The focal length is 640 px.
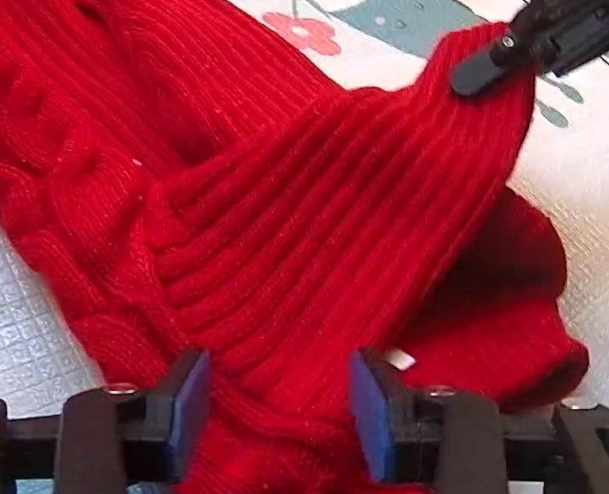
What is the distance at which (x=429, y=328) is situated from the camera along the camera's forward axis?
241 mm

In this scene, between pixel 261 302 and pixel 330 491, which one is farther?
pixel 261 302

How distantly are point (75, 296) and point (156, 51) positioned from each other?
147 millimetres

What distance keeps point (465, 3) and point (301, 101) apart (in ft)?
1.15

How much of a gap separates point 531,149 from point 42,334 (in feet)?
1.06

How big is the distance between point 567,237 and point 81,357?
0.882ft

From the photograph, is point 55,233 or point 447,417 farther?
point 55,233

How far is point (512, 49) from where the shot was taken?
11.29 inches

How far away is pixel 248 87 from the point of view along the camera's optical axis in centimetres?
29.1

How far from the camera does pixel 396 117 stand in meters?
0.27

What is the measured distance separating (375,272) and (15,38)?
0.753 feet

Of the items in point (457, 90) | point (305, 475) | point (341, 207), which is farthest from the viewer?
point (457, 90)

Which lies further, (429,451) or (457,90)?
(457,90)

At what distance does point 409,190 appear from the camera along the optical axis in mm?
253

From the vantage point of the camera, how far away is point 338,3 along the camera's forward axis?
0.47 m

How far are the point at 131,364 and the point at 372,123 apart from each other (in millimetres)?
139

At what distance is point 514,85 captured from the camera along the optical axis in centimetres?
29.6

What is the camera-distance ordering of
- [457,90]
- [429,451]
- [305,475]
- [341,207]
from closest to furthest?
[429,451]
[305,475]
[341,207]
[457,90]

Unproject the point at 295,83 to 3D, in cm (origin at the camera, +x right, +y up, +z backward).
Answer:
(-0.4, 7.8, -29.9)

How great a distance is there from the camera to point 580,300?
1.022 ft

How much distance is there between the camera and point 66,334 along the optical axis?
21.5cm

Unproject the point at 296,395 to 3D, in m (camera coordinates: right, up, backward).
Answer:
(-0.002, -0.046, -0.195)

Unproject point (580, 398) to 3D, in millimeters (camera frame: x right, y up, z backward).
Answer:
(124, -69, -264)
